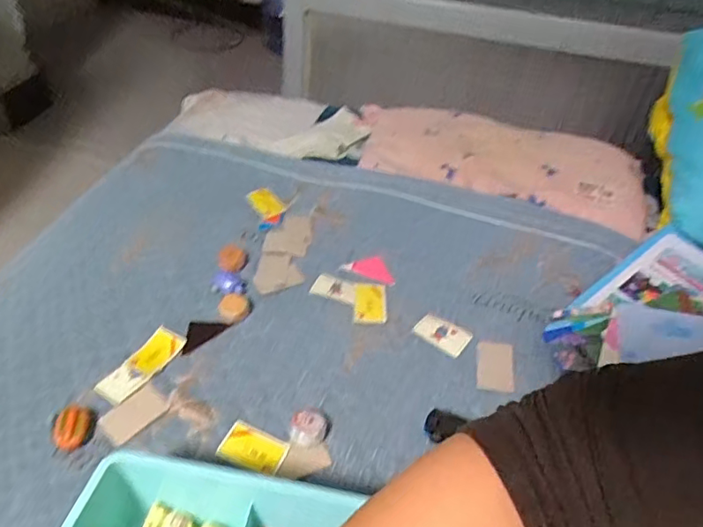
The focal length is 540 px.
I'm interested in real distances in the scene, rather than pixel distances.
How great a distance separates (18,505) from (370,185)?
564 millimetres

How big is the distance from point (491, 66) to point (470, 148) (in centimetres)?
43.4

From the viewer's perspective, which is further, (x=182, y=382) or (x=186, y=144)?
(x=186, y=144)

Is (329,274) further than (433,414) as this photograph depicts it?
Yes

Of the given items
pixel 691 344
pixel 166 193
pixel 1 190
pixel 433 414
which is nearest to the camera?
pixel 433 414

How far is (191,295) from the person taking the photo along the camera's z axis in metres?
0.645

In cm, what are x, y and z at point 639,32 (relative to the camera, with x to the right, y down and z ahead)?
(53.0, -42.8, 103.6)

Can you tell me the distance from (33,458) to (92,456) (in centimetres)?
5.1

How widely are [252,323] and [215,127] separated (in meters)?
0.480

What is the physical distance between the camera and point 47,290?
0.639m

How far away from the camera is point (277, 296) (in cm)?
65.1

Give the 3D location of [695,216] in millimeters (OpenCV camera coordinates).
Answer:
(431, -59, 708)

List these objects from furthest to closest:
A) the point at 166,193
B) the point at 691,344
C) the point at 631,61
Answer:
the point at 631,61 → the point at 166,193 → the point at 691,344

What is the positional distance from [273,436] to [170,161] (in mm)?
523

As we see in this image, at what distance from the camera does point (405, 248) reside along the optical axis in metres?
0.725

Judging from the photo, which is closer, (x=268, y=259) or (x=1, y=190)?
(x=268, y=259)

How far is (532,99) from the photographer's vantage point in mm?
1262

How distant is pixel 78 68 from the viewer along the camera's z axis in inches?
73.38

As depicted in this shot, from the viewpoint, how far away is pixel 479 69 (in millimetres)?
1195

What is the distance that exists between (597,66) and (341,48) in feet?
1.731

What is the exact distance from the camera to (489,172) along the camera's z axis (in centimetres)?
79.5

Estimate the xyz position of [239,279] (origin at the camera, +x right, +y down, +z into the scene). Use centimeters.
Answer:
(-13.5, 2.0, 64.9)

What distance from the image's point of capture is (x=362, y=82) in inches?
51.07
